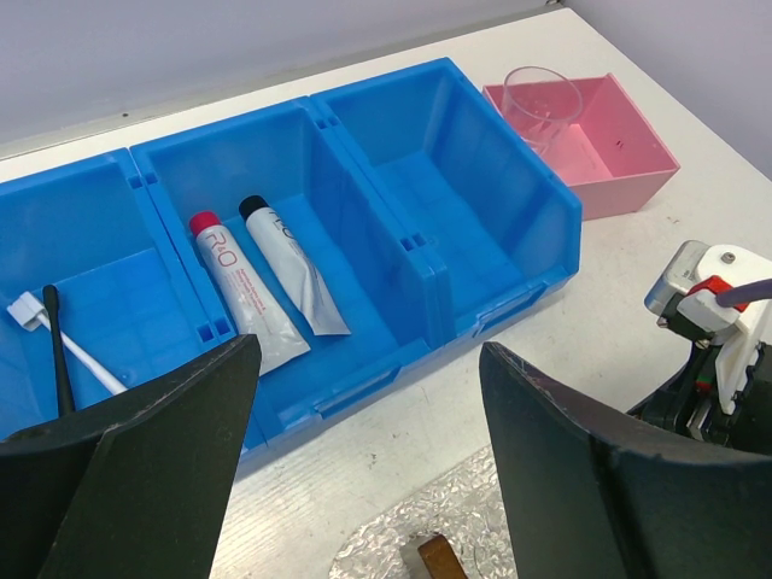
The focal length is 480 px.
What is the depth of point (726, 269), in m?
0.229
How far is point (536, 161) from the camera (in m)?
0.407
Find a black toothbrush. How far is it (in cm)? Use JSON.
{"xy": [65, 398], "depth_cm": 35.1}
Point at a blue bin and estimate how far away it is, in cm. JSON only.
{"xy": [278, 153], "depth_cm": 42.7}
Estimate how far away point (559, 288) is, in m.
0.444
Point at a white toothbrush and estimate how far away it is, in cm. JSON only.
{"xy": [28, 310], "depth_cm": 37.7}
